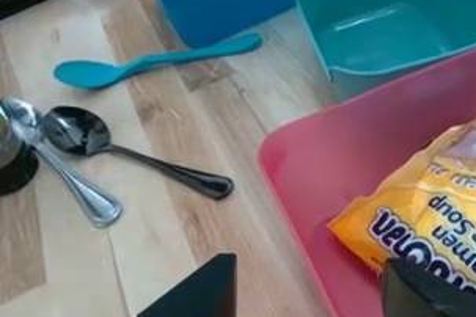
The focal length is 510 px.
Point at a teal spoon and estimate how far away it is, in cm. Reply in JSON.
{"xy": [80, 72], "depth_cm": 43.9}
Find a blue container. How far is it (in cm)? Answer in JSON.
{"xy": [409, 10], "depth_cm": 38.9}
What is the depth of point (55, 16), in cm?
54.8
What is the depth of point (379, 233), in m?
0.241
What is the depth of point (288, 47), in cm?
40.6
